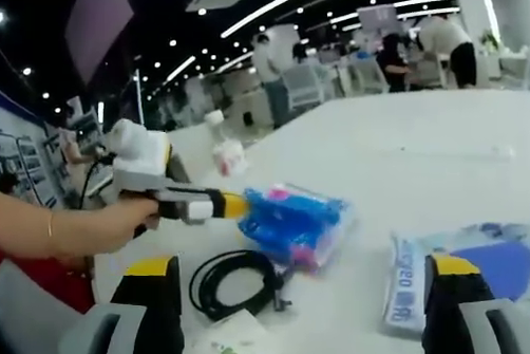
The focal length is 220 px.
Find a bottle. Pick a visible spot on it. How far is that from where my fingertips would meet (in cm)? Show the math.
Where the fingertips would meet: pixel (317, 253), depth ≈ 12.8 cm
Bottle: pixel (227, 149), depth ≈ 37.3 cm
Forward = object depth - fingertip depth = 37.3 - 12.8 = 24.5 cm
Right of the fingertips ≈ -13.5 cm
Down from the fingertips ≈ -7.6 cm
Total distance = sqrt(forward^2 + right^2 + down^2) = sqrt(24.5^2 + (-13.5)^2 + (-7.6)^2) = 29.0 cm
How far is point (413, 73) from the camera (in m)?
2.248
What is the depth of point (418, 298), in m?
0.142
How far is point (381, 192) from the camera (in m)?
0.321
